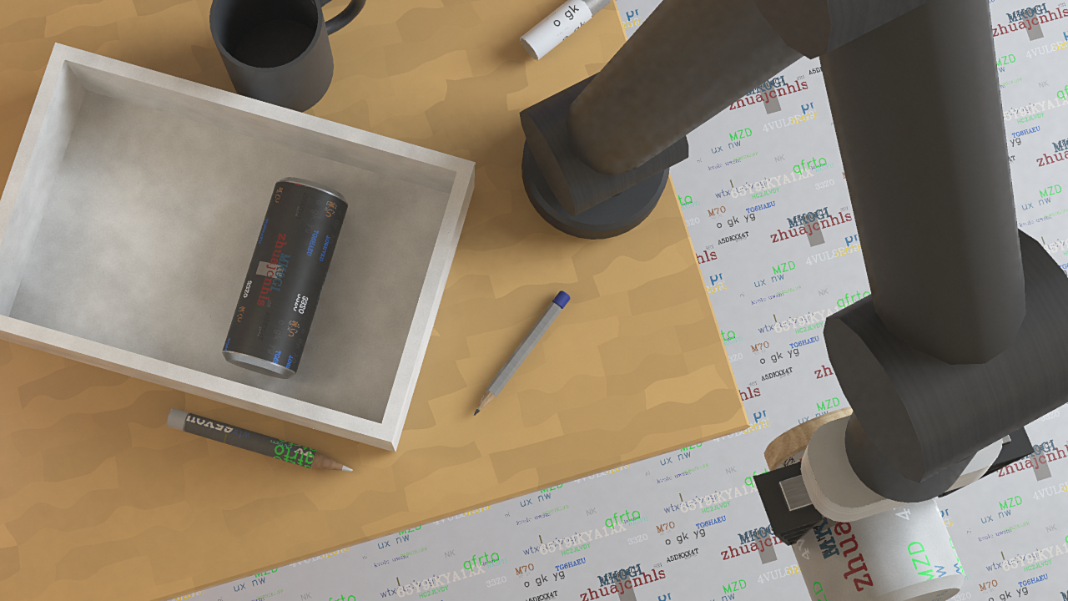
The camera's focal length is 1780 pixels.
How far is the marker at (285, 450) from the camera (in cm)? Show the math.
True size ≈ 13.4 cm
Edges: (167, 416), (352, 470)
Size in pixels = √((352 - 167)² + (470 - 416)²) = 193 px
Depth = focal length × true size / size in pixels = 1780 × 13.4 / 193 = 123.6 cm
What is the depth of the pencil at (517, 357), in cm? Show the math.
True size ≈ 10.9 cm
Edges: (474, 415), (566, 293)
Size in pixels = √((566 - 474)² + (415 - 293)²) = 153 px
Depth = focal length × true size / size in pixels = 1780 × 10.9 / 153 = 126.8 cm
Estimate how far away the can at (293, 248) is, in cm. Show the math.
True size ≈ 13.7 cm
Edges: (256, 372), (314, 182)
Size in pixels = √((314 - 256)² + (372 - 182)²) = 199 px
Depth = focal length × true size / size in pixels = 1780 × 13.7 / 199 = 122.5 cm
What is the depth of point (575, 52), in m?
1.31
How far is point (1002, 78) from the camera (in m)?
2.28
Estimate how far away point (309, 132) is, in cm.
122.4
